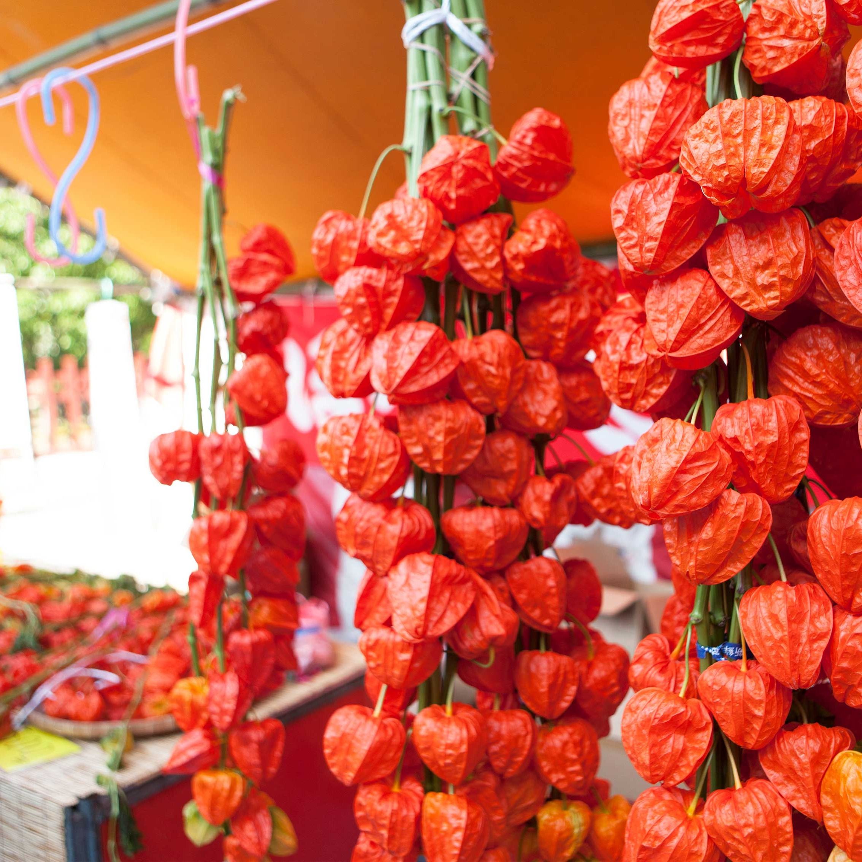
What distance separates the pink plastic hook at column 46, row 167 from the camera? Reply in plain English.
The pink plastic hook at column 46, row 167 sits about 101.8 centimeters away.
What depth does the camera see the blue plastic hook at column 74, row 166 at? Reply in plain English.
96.8 centimeters from the camera.
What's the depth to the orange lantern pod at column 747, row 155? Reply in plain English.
Roughly 53.8 centimeters.
